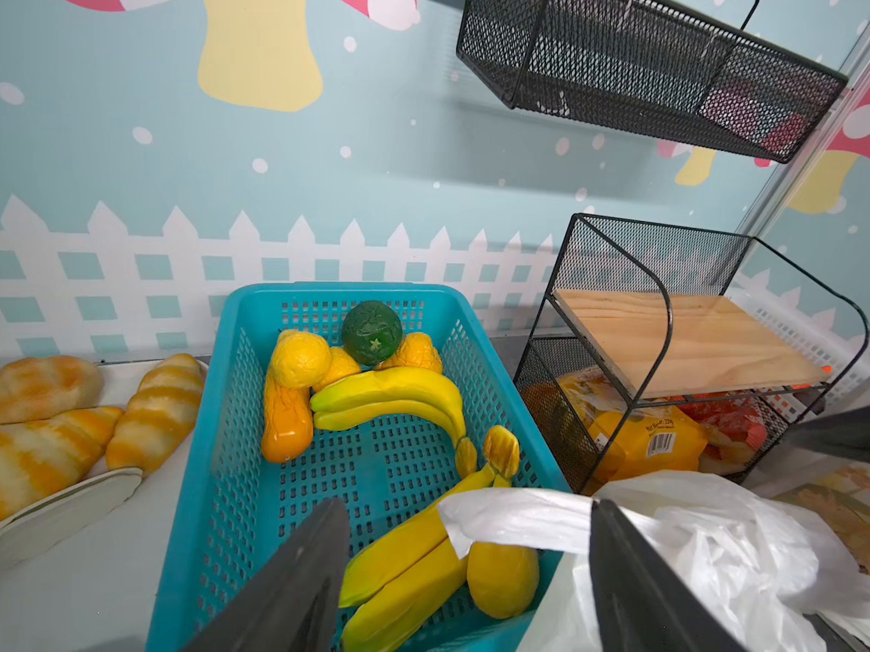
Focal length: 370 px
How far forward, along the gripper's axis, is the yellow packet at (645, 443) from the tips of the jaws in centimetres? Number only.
20.3

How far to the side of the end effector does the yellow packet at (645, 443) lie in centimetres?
17.8 to the right

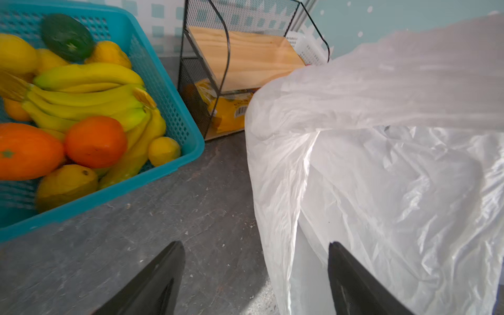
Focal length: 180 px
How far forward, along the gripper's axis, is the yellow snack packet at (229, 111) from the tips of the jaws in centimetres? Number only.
31.6

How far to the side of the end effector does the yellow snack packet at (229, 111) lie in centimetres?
5.1 to the left

